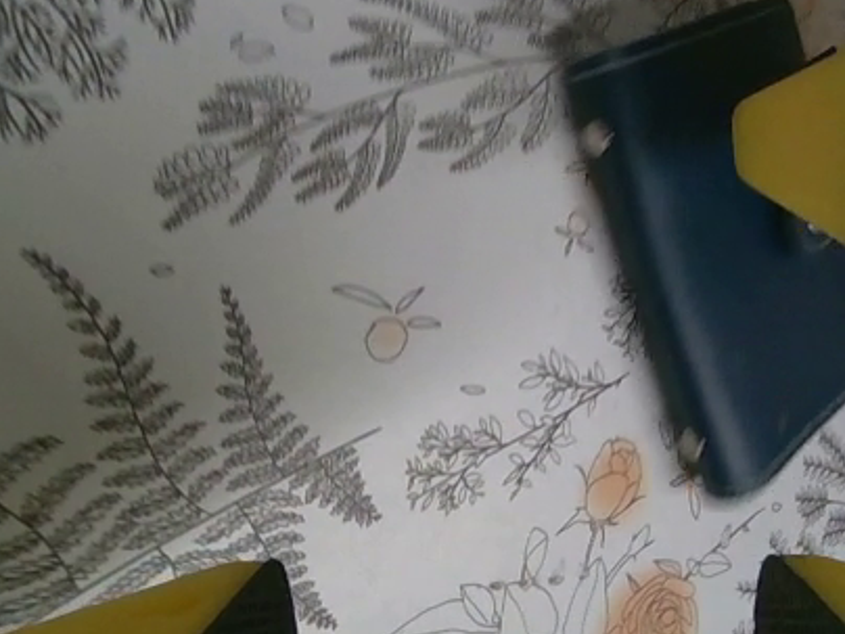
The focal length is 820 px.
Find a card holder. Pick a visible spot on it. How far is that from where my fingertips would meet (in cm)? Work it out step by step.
Where the fingertips would meet: pixel (524, 594), depth ≈ 9.4 cm
Card holder: pixel (760, 331), depth ≈ 18.8 cm
Ahead = object depth − fingertip depth = 18.8 − 9.4 = 9.4 cm
Right of the fingertips ≈ 5.6 cm
Down from the fingertips ≈ -2.6 cm
Distance = √(ahead² + right² + down²) = √(9.4² + 5.6² + (-2.6)²) = 11.2 cm
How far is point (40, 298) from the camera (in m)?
0.116
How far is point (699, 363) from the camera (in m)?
0.178
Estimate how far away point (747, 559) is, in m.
0.211
